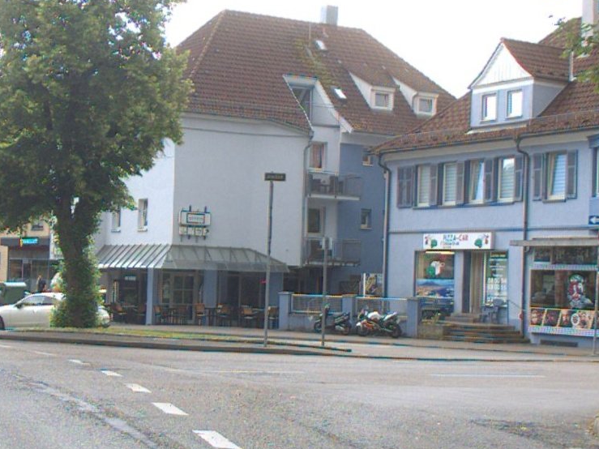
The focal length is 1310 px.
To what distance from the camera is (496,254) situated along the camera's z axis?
5029 centimetres

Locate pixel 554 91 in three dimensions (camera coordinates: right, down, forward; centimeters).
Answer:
(940, -469, 4997)

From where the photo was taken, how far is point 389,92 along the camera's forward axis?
6378 cm

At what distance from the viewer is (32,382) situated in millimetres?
19241

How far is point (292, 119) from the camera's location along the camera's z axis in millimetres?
59146

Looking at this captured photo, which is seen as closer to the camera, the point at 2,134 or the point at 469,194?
the point at 2,134

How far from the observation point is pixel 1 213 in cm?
3781

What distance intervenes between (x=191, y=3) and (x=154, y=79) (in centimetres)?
620

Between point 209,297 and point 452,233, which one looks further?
point 209,297

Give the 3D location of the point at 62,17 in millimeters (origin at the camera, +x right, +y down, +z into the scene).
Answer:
(-6040, -5055, 33241)

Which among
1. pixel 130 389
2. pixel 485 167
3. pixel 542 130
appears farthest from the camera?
pixel 485 167

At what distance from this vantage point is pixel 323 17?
67.8 metres

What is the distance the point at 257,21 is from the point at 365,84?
6199mm

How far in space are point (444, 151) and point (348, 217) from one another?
9.73m

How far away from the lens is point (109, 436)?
41.4 feet

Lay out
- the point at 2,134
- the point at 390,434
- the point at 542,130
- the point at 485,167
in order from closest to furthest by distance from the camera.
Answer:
the point at 390,434 < the point at 2,134 < the point at 542,130 < the point at 485,167

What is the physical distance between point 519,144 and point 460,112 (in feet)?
19.6

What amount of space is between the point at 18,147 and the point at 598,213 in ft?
60.5

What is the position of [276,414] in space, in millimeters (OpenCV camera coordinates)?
(-279, 2191, 15816)

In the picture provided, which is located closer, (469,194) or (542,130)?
(542,130)

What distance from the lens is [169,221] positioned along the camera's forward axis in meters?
56.7

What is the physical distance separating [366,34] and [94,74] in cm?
3446

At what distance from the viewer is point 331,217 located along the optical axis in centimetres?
6116
